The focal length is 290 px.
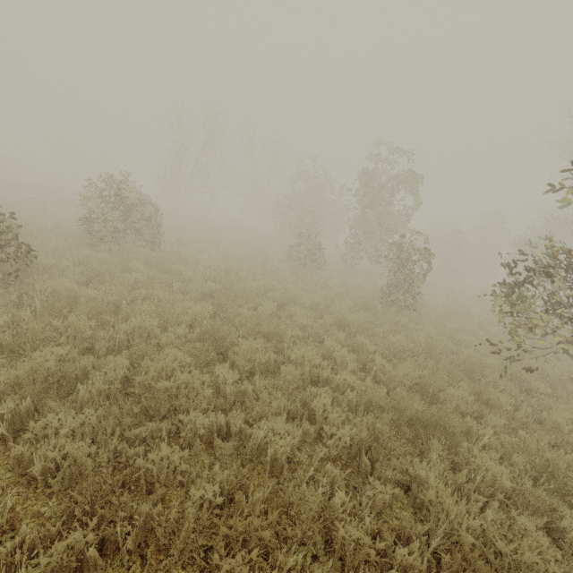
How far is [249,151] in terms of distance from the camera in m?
30.9

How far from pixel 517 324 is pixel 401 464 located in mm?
3811

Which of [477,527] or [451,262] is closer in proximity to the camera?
[477,527]

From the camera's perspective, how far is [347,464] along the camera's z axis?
3.93 meters

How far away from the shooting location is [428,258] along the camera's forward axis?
10750 millimetres

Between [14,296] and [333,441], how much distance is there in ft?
21.9

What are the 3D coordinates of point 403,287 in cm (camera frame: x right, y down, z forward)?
(453, 5, 1111)

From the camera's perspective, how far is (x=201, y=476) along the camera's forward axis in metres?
3.14

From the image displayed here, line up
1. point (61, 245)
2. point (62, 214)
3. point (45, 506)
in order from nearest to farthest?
point (45, 506), point (61, 245), point (62, 214)

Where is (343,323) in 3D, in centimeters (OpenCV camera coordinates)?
(165, 108, 834)

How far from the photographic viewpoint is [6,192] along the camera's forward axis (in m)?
17.6

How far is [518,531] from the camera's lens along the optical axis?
318 cm

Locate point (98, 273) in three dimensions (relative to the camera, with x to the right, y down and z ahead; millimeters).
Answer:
(-5158, -357, 7879)

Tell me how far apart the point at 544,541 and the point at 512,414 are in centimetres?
353

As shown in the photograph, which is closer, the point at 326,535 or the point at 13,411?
the point at 326,535

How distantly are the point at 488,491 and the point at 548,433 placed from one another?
2.06 metres

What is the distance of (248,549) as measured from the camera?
2.50 m

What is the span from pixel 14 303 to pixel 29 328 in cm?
213

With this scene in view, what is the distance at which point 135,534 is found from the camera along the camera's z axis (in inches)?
98.1

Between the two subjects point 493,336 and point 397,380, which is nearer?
point 397,380

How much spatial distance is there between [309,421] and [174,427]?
2.05 meters

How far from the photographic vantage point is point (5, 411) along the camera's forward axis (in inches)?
122

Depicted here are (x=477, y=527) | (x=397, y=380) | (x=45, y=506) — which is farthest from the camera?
(x=397, y=380)
